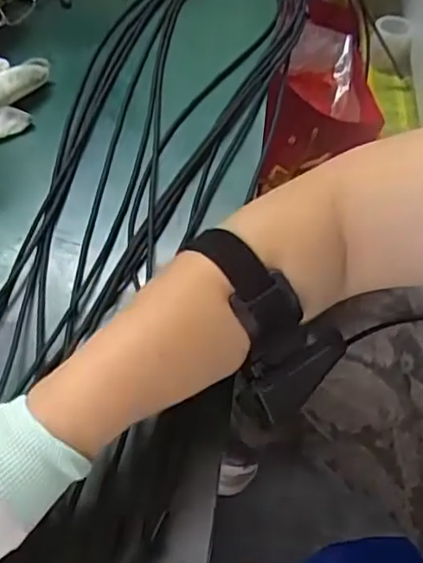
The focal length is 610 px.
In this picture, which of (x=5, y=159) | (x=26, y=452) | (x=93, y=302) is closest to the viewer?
(x=26, y=452)

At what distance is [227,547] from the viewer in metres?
0.93

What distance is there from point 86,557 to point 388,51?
0.74m

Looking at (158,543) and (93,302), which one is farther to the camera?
(93,302)

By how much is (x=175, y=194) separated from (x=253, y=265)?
0.17m

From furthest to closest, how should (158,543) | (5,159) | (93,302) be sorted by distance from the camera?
(5,159), (93,302), (158,543)

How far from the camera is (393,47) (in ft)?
2.73

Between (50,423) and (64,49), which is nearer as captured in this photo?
(50,423)

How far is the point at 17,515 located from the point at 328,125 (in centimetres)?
62.6

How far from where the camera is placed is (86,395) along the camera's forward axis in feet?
0.95

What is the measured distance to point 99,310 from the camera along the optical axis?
1.401 feet

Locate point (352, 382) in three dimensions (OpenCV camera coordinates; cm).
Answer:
(9.5, 6.9, 41.7)

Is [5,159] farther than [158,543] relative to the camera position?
Yes

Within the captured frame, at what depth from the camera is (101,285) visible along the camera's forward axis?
1.441 feet

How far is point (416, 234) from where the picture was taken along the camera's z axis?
1.123 feet

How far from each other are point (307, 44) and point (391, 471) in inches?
24.63

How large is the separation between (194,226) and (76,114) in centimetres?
18.2

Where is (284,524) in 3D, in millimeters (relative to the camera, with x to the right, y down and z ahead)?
(112, 381, 944)

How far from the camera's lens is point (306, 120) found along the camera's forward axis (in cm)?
75.5

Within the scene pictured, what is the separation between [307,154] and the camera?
794 mm

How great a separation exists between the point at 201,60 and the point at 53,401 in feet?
1.80

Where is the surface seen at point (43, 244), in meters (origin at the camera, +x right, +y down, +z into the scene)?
(-0.129, -0.028, 0.457)

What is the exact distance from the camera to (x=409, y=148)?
345mm
